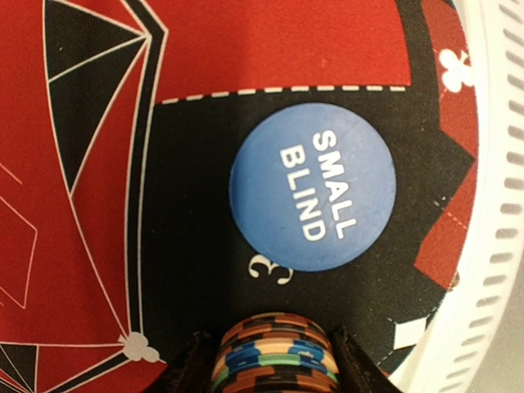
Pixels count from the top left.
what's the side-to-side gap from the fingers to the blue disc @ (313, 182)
1.1 cm to the right
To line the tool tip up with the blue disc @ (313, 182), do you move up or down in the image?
up
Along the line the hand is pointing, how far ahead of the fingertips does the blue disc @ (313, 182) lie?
approx. 0.8 cm
